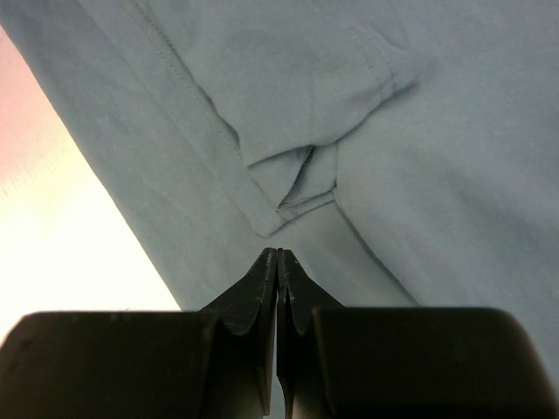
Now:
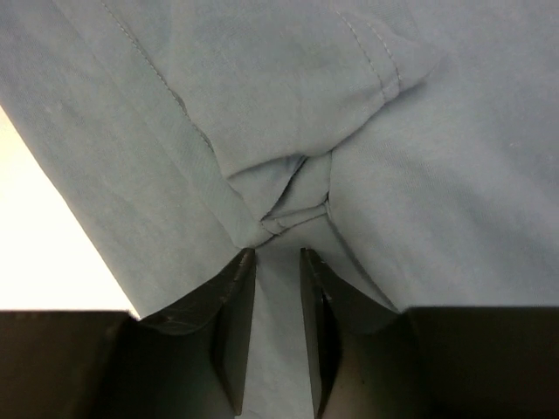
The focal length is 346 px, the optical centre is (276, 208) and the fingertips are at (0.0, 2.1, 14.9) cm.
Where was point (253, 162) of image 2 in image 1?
[272, 152]
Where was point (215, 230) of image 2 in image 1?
[237, 219]
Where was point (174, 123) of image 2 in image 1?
[202, 127]
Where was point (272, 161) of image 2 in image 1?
[287, 152]
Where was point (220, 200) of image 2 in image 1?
[241, 190]
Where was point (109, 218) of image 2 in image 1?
[148, 211]
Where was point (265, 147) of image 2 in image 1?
[283, 139]
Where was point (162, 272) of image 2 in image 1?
[192, 258]
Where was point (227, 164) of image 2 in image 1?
[249, 154]
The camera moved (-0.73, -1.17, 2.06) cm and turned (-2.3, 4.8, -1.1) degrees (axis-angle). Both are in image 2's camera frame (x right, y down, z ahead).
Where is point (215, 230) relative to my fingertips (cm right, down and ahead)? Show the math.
Same point in image 1: (237, 219)
Lens distortion: small
Corrected for the turn = (237, 219) rotated by (2.3, -4.8, 1.1) degrees = (207, 204)
Shift in y = 204 − 230 = -26 px
Pixels from centre = 204 − 208 = -4 px
Depth = (focal length × move down − pixels from centre × move ahead) / shift = (346 × (-1.17) − (-4) × 2.06) / (-26) = (-404.82 − (-8.24)) / (-26) = -396.58 / (-26) = 15.3 cm
Right of the camera = (x − centre x) × depth / focal length = (215 − 276) × 15.3 / 346 = -2.7 cm
Down from the camera = (y − centre y) × depth / focal length = (230 − 208) × 15.3 / 346 = 1.0 cm
From the fingertips = (right, down, depth) − fingertips = (-2.7, 1.0, 15.3) − (0.0, 2.1, 14.9) = (-2.7, -1.1, 0.4) cm
Is that point where the fingertips would close? maybe
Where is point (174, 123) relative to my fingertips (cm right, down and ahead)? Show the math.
Same point in image 1: (202, 127)
Lens distortion: small, but the shift is too small to rely on once the turn is undone
Depth ≈ 14.6 cm
Right of the camera = (x − centre x) × depth / focal length = (174 − 276) × 14.6 / 346 = -4.3 cm
Down from the camera = (y − centre y) × depth / focal length = (123 − 208) × 14.6 / 346 = -3.6 cm
From the fingertips = (right, down, depth) − fingertips = (-4.3, -3.6, 14.6) − (0.0, 2.1, 14.9) = (-4.3, -5.7, -0.3) cm
Is that point where the fingertips would close? no
